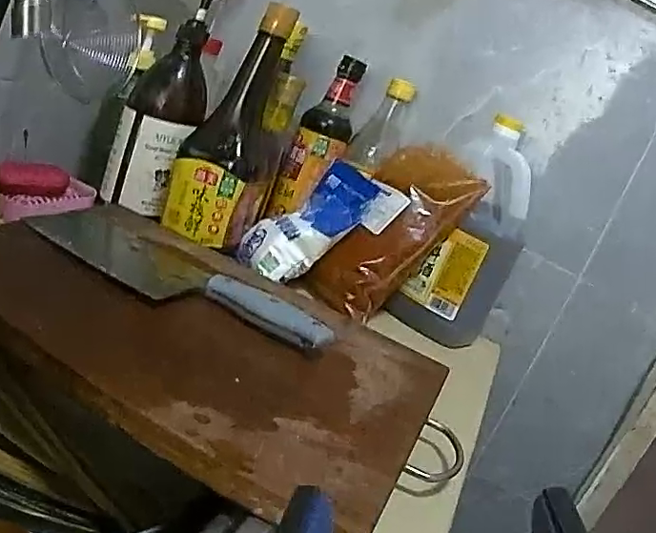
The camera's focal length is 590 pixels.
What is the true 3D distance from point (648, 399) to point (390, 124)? 46.6cm
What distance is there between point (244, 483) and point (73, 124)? 50.7cm
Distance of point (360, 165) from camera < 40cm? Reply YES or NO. NO
